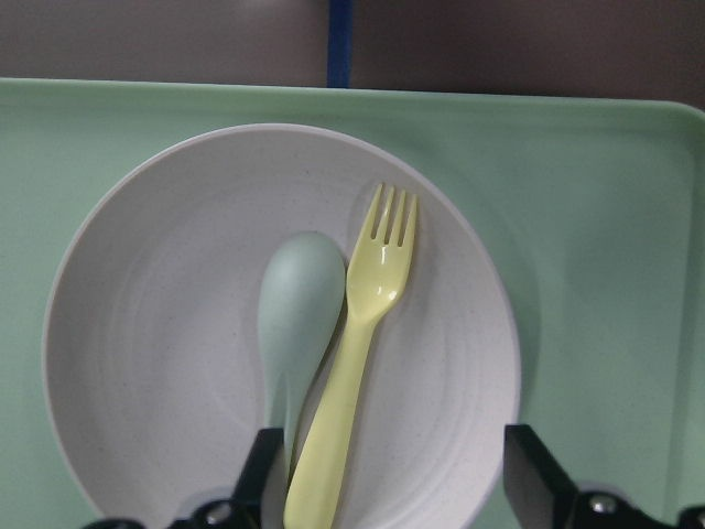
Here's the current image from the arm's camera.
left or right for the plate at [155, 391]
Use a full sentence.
Measured against the claw, the plate lies left.
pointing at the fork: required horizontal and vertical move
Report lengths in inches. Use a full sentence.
The end effector points straight at the fork after shifting 0.1 in left and 2.1 in up.
